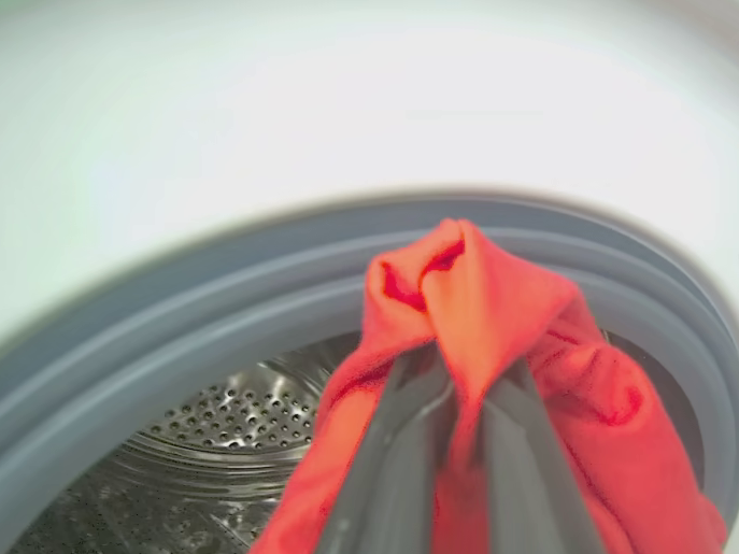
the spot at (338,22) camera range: 115 millimetres
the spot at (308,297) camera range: 138 millimetres
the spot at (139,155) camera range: 121 millimetres
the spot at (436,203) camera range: 139 millimetres
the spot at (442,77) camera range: 126 millimetres
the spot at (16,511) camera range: 139 millimetres
